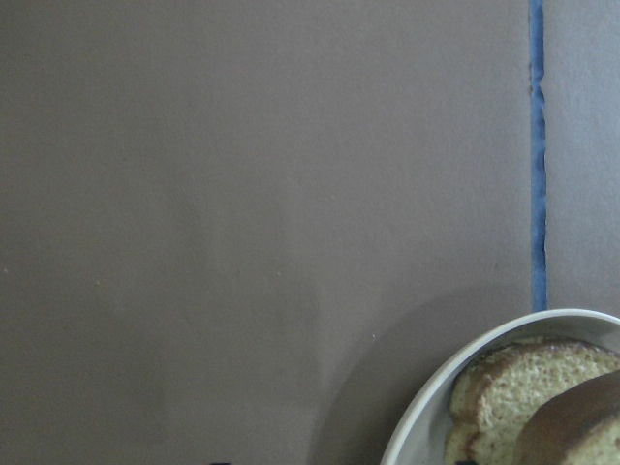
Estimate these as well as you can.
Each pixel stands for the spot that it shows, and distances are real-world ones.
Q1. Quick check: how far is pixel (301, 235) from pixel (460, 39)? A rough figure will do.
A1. 13cm

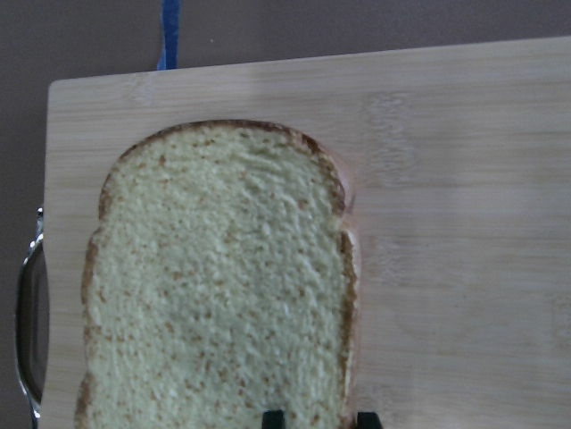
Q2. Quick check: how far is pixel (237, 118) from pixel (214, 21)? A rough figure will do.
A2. 6cm

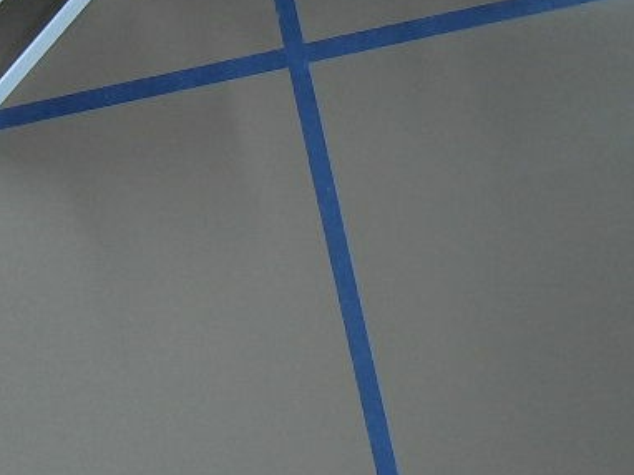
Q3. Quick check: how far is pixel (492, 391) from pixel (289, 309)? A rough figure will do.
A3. 10cm

